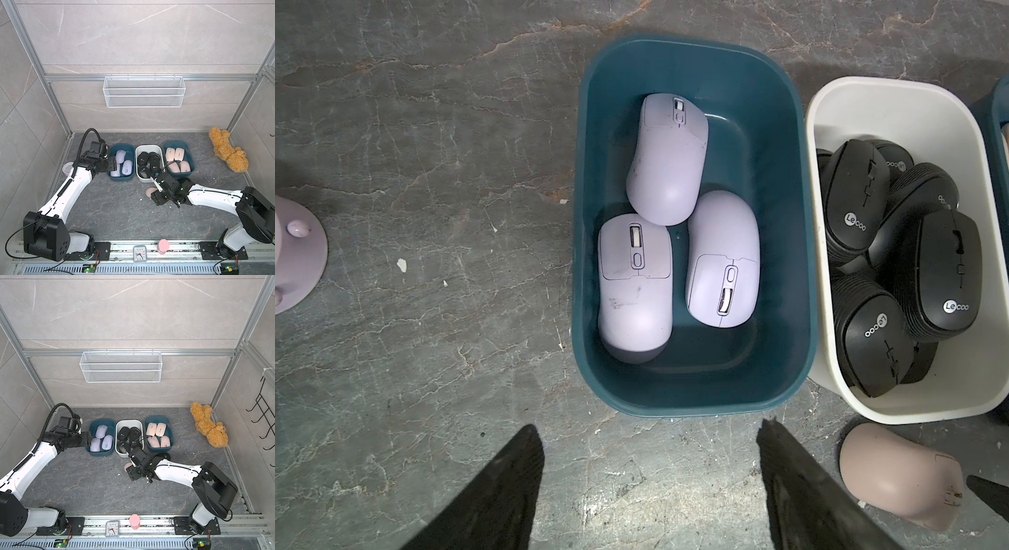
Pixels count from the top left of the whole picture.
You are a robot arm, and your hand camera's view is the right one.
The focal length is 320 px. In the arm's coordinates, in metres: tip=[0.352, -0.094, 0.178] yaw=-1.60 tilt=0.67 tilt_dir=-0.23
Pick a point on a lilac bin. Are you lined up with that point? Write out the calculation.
Lilac bin: at (587, 195)
Going straight down, the gripper lands at: (622, 377)
Gap right in the image ≈ -0.028 m
Gap up in the image ≈ 0.118 m
Image right, in the arm's axes = (cos(yaw), sin(yaw)) = (cos(-1.60), sin(-1.60)) = (-0.029, -1.000)
Image up, in the arm's axes = (-sin(yaw), cos(yaw)) = (1.000, -0.029)
Move = gap right × image right + gap up × image up = -0.028 × (-0.029, -1.000) + 0.118 × (1.000, -0.029) = (0.119, 0.025) m
Goal = tip + move = (0.352, -0.094) + (0.119, 0.025) = (0.471, -0.069) m
Length of the move = √(0.119² + 0.025²) = 0.122 m
Lined up (within 0.02 m)? 0.122 ≥ 0.02, so no
